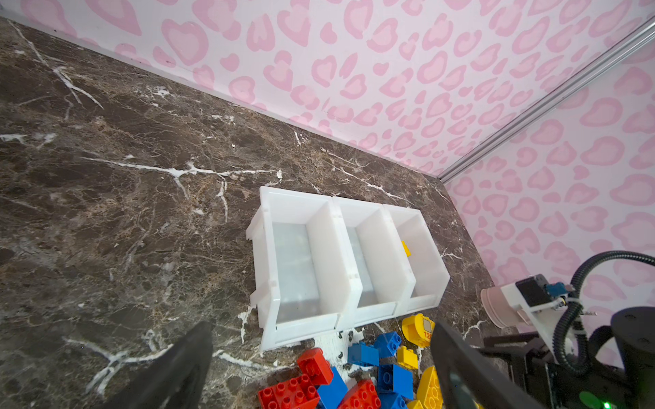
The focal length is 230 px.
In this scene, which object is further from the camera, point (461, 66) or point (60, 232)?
point (461, 66)

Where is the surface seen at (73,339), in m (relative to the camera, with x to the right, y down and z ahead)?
(-0.227, 0.117, 0.210)

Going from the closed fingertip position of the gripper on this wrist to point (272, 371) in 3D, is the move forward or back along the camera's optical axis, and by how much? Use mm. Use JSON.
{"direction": "forward", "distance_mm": 185}

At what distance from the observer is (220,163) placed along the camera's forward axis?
39.0cm

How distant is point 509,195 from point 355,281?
724mm

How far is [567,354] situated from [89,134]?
650 mm

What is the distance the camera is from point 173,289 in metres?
0.27

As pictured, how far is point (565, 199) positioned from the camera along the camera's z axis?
637 mm

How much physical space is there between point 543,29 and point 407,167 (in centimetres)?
42.0

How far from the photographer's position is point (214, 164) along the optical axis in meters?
0.38

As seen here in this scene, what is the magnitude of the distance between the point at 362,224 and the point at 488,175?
0.63 m

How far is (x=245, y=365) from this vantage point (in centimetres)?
26.8

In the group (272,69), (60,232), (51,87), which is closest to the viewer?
(60,232)

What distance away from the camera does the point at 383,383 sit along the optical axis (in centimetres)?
33.5

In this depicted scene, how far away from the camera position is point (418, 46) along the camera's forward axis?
501 mm

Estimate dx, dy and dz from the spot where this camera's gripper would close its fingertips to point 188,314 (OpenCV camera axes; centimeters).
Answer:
(-15.2, 6.9, 16.9)

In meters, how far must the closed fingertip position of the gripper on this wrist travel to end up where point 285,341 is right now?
0.21

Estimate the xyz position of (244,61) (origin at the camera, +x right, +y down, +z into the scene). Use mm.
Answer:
(-152, -269, 462)

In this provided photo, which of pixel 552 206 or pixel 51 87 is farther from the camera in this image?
pixel 552 206

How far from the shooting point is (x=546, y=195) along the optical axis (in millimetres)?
670

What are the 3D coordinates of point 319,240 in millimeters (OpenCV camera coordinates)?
(-2, 56, 371)

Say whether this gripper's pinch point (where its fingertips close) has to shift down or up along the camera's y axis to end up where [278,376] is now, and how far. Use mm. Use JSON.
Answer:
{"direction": "down", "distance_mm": 147}

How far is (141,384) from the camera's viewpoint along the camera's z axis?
0.205ft

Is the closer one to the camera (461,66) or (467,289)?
(461,66)

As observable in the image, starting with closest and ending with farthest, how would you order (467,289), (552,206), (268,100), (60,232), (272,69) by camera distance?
(60,232)
(272,69)
(268,100)
(467,289)
(552,206)

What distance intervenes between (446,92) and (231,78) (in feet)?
1.76

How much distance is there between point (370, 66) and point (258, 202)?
0.38 metres
